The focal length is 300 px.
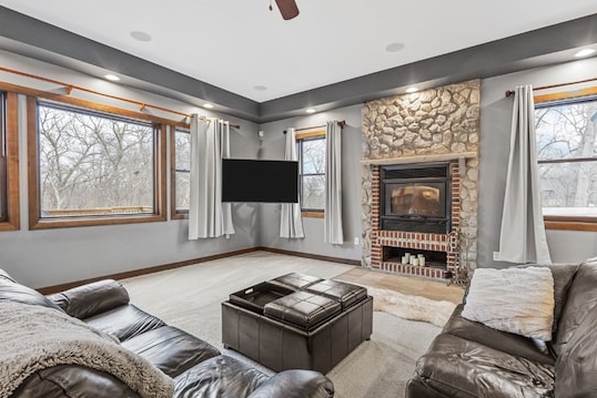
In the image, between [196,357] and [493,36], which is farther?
[493,36]

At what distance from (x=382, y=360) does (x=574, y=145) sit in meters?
3.37

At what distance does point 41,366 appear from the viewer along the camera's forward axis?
0.60 m

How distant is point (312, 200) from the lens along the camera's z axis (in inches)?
219

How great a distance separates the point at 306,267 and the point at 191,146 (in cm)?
268

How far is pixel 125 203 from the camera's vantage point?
14.0 feet

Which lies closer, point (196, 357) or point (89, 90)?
point (196, 357)

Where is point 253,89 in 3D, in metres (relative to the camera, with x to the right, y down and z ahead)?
(-0.74, -1.82, 4.89)

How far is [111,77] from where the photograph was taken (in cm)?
372

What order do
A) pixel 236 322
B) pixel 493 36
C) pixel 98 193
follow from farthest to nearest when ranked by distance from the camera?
1. pixel 98 193
2. pixel 493 36
3. pixel 236 322

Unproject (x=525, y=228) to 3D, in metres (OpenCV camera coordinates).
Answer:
(2.68, 0.35, 3.51)

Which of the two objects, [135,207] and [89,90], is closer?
[89,90]

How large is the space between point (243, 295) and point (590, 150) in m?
4.07

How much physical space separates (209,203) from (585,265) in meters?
4.55

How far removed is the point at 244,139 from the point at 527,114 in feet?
14.5

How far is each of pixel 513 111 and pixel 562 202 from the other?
3.99 ft

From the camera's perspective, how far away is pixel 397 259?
15.4 feet

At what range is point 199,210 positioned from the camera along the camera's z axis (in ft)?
15.9

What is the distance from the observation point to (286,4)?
2.14 metres

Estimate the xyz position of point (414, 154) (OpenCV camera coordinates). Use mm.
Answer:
(1667, -642, 4266)

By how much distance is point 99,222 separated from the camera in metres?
3.85

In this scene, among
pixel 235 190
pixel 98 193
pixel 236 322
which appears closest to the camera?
pixel 236 322

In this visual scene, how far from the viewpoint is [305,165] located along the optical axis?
18.3 feet
